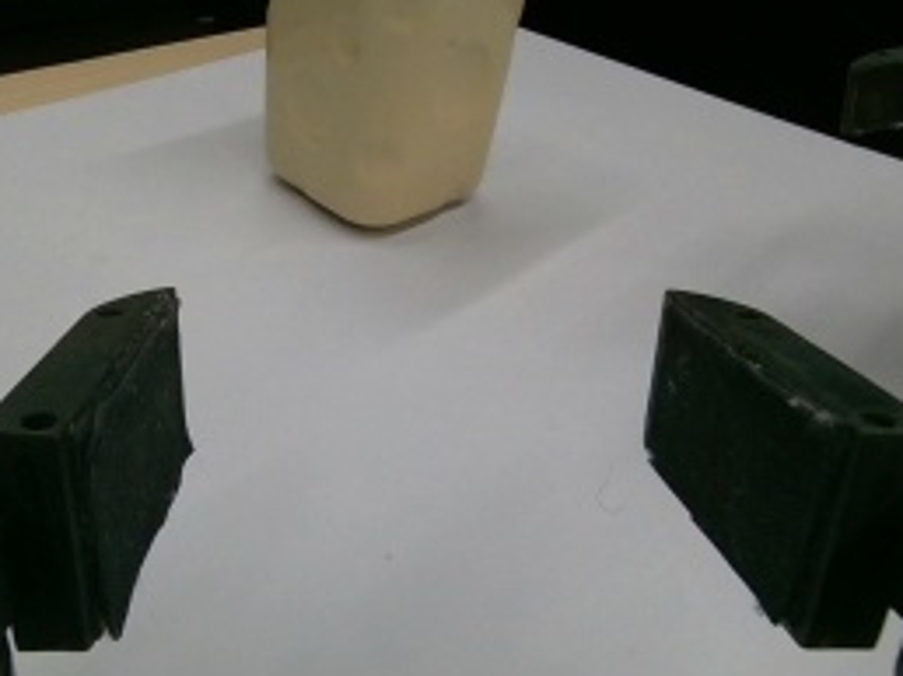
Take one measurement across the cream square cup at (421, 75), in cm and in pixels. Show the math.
Real span ≈ 9.7 cm
Edges: (267, 75), (505, 75)
Span in pixels = 505 - 267 = 238 px
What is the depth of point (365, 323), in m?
0.28
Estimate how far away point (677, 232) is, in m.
0.35
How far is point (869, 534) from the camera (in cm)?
7.6
